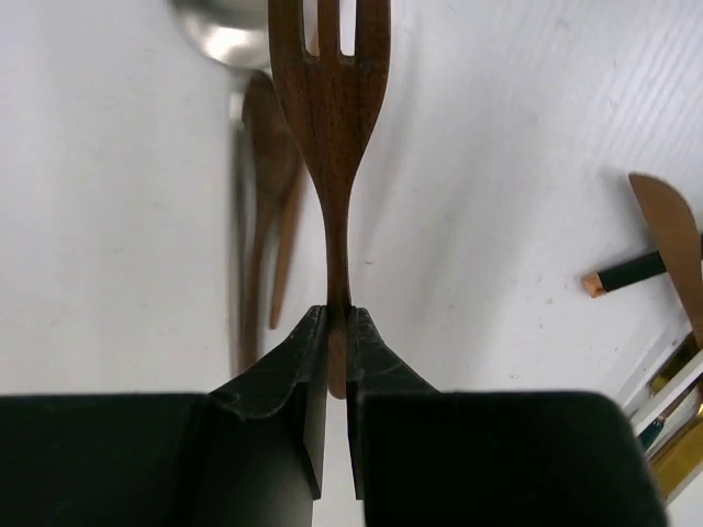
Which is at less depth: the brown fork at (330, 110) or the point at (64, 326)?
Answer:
The brown fork at (330, 110)
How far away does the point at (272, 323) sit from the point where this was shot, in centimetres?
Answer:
Approx. 21.7 centimetres
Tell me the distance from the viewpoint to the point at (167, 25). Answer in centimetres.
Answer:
Approx. 17.0 centimetres
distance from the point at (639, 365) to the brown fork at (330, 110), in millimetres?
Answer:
Approx. 193 millimetres
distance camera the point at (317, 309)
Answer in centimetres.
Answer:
Approx. 14.1 centimetres
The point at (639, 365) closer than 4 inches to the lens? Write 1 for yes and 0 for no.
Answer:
0
